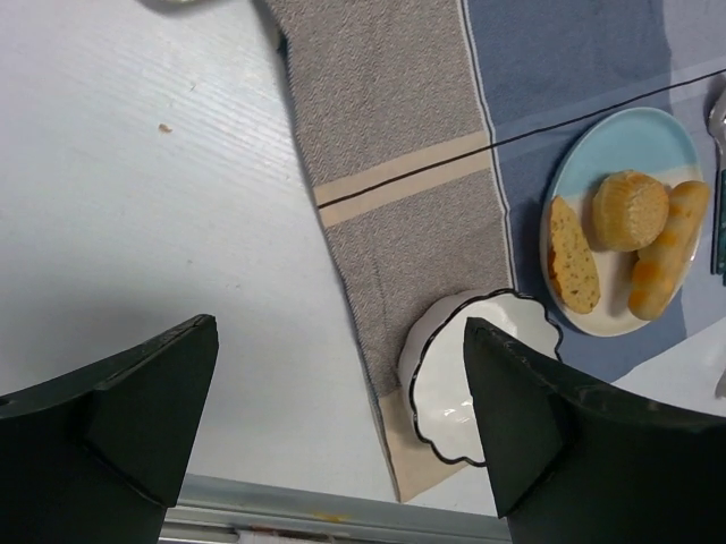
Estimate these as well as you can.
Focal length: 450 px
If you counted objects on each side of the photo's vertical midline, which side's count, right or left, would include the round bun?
right
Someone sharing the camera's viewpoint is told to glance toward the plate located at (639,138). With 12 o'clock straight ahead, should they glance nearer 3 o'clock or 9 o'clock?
3 o'clock
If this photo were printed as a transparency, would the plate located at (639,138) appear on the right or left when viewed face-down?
left
